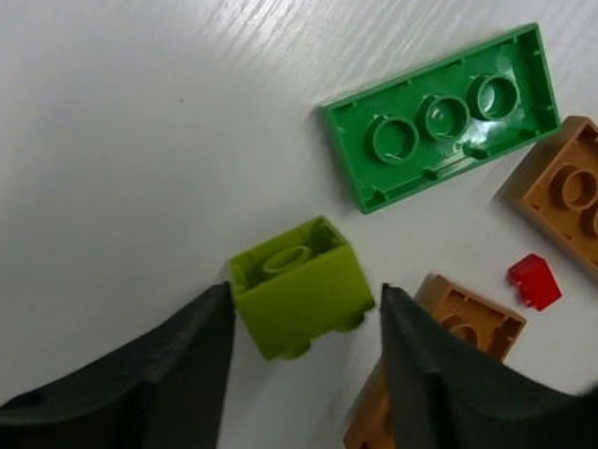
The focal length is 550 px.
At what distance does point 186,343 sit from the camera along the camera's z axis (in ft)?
0.342

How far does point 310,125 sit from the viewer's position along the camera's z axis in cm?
15.4

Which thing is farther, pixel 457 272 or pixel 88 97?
pixel 457 272

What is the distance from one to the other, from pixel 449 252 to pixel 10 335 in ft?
0.428

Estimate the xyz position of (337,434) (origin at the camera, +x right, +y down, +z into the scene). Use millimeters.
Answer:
(13, 70, 181)

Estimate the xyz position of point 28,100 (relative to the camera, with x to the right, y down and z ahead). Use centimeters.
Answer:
(-6.8, -3.1, 14.1)

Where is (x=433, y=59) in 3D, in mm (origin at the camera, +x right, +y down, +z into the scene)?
(39, -47, 155)

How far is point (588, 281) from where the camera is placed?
184mm

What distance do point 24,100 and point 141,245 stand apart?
0.047 metres

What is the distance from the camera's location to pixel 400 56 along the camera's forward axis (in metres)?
0.154

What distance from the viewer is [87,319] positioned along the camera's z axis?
15.7 centimetres

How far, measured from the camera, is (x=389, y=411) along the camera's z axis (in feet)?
0.575

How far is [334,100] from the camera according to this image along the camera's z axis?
15.4 centimetres

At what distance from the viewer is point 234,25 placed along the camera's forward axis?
14.5 cm

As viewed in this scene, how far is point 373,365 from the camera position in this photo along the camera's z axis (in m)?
0.177

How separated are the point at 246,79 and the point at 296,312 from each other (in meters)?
0.064

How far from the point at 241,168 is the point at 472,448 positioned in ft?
0.366

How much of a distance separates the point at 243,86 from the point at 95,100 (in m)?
0.038

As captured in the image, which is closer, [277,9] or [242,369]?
[277,9]

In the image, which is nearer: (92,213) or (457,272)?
(92,213)

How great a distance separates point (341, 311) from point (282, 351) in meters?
0.018
